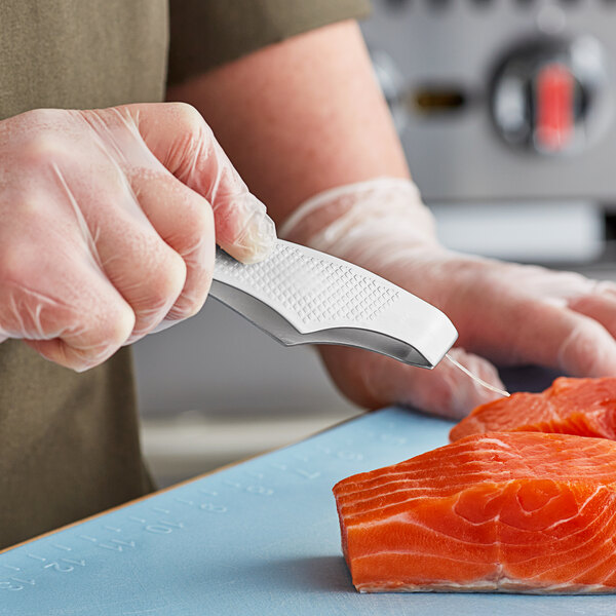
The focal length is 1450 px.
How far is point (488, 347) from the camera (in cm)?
47.9
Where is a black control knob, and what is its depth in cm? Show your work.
Position in the image: (551, 94)
Opposite edges: (499, 132), (604, 56)
Span in pixels = √((604 − 499)² + (132 − 56)²) = 130 px
Real span ≈ 6.3 cm
Distance = focal length × real span ÷ span in pixels = 1450 × 6.3 ÷ 130 = 70.3 cm
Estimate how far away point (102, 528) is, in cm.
37.2
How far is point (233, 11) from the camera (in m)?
0.485
